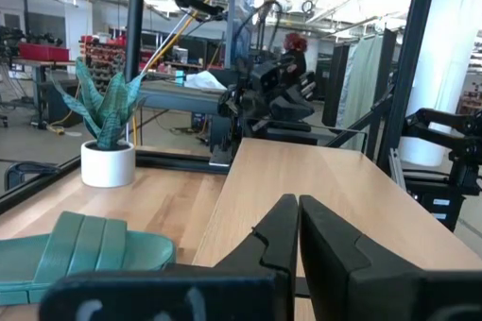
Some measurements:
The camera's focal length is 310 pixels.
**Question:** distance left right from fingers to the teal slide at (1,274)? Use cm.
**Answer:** left: 27.2 centimeters

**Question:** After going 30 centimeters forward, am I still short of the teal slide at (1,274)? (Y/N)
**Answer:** N

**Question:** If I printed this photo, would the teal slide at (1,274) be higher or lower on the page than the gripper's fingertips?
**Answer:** lower

